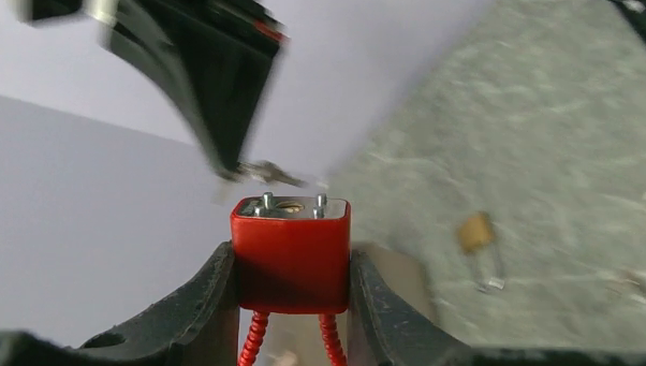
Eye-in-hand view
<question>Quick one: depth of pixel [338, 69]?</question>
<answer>91.2 cm.</answer>
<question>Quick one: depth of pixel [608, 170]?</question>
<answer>53.0 cm.</answer>
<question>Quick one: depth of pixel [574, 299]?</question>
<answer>52.8 cm.</answer>
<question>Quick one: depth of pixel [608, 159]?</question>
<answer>53.3 cm.</answer>
